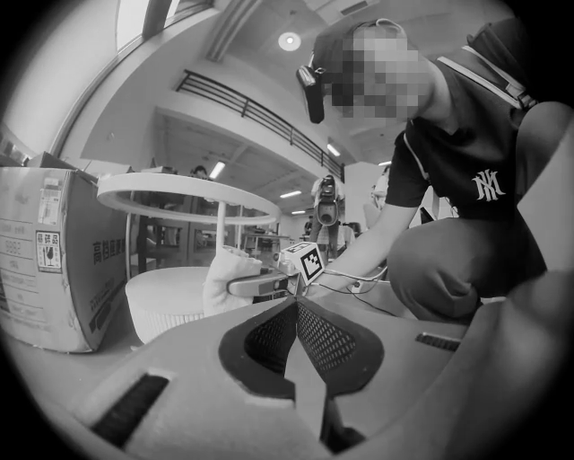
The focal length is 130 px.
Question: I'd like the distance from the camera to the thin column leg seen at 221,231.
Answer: About 214mm.

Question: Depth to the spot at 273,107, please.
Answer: About 3279mm.

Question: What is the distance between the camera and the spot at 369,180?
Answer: About 5068mm.

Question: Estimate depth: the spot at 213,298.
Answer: About 187mm.

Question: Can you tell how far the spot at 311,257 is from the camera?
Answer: About 277mm.

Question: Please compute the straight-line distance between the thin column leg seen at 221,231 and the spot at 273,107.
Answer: About 4828mm.

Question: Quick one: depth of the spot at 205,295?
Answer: About 184mm.

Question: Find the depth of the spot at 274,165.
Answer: About 4234mm.

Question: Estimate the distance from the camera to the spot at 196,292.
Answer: About 334mm.

